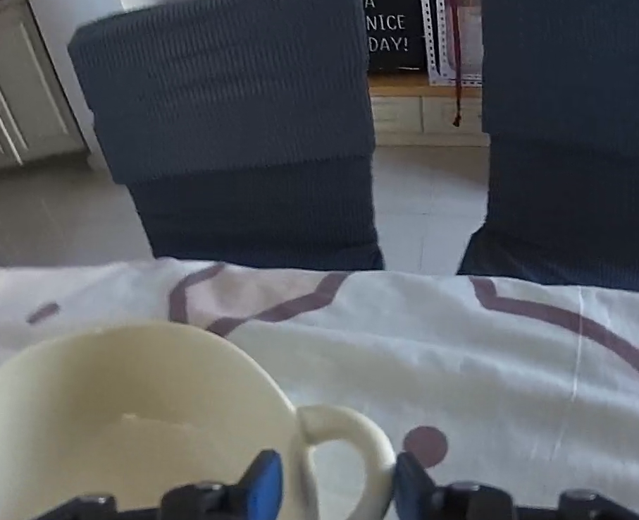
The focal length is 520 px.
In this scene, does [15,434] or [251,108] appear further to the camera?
[251,108]

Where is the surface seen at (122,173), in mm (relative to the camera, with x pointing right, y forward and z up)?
(-290, 737, 135)

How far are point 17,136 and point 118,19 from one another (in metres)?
2.035

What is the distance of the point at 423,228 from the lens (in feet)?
4.868

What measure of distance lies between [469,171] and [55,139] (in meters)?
1.820

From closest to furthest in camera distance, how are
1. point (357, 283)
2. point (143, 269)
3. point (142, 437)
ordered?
1. point (142, 437)
2. point (357, 283)
3. point (143, 269)

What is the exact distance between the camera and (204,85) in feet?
2.078

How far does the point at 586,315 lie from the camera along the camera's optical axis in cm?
25.2

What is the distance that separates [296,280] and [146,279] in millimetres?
103

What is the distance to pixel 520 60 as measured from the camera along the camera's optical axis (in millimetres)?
584

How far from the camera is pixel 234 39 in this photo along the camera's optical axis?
23.14 inches

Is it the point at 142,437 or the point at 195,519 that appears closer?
the point at 195,519

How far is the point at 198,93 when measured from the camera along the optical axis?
25.23 inches

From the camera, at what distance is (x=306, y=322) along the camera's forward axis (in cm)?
27.9

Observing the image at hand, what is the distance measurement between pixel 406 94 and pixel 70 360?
1.674m

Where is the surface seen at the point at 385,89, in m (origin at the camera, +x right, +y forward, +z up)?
(0.216, 1.717, 0.584)

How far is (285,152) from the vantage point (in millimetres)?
690

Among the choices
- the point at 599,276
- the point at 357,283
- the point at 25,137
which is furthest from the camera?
the point at 25,137

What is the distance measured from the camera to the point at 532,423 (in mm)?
213

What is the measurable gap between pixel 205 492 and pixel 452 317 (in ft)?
0.662

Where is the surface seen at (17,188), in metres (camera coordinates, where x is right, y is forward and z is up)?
(-1.498, 2.303, 0.407)

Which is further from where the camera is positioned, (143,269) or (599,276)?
(599,276)

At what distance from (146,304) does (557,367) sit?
23.9 cm
